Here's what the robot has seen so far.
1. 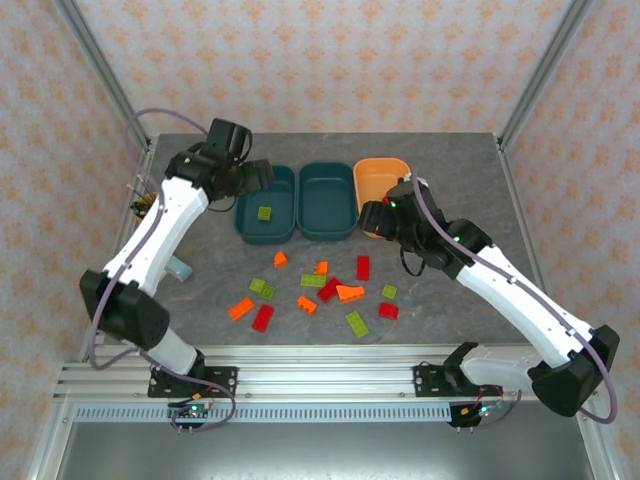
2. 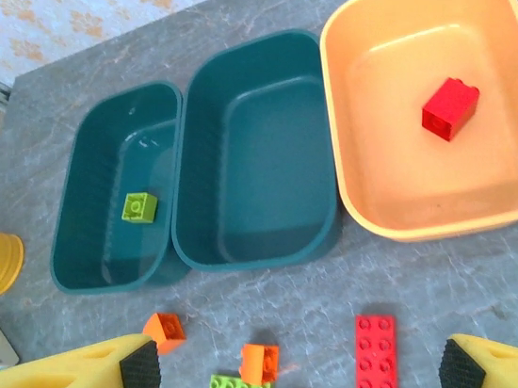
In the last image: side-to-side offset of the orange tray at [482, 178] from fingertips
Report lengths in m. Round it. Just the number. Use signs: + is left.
-0.16
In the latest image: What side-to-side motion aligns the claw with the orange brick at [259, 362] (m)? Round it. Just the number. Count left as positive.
0.03
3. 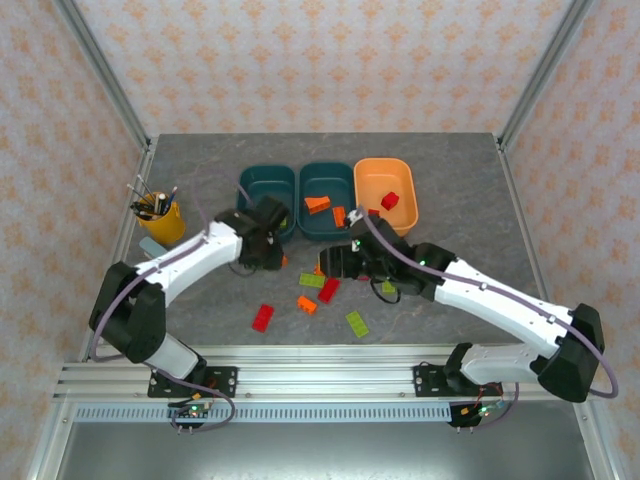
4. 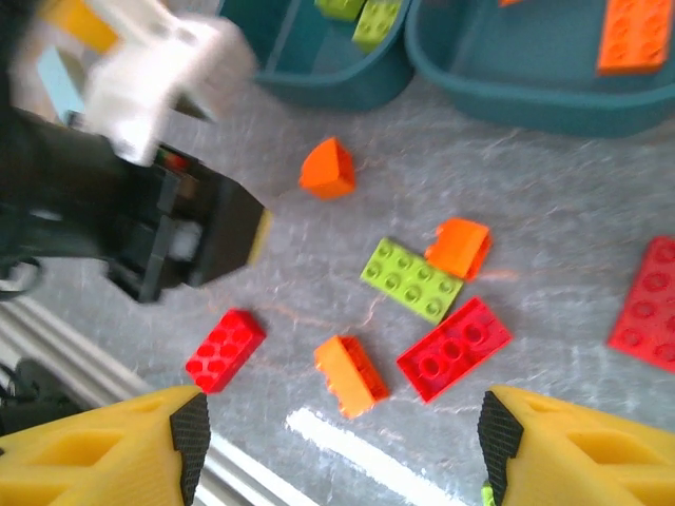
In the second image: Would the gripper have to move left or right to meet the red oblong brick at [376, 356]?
right
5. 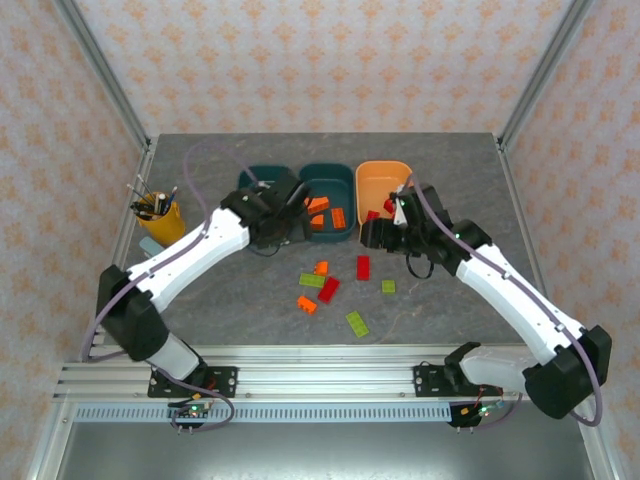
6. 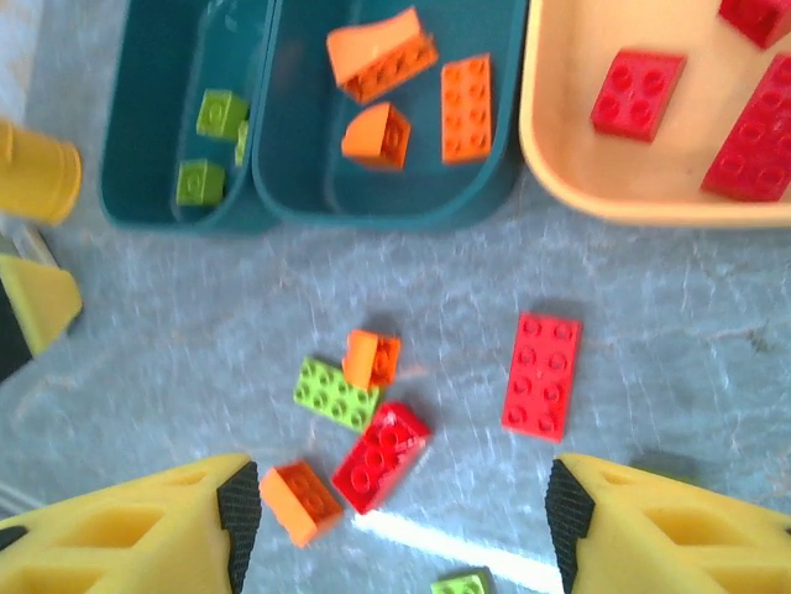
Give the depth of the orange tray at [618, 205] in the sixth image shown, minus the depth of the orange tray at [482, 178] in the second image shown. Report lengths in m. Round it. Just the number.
-0.12
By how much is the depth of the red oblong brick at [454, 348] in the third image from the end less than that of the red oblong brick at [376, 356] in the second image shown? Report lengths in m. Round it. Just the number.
0.05
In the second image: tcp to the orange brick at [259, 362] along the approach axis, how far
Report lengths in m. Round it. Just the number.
0.16
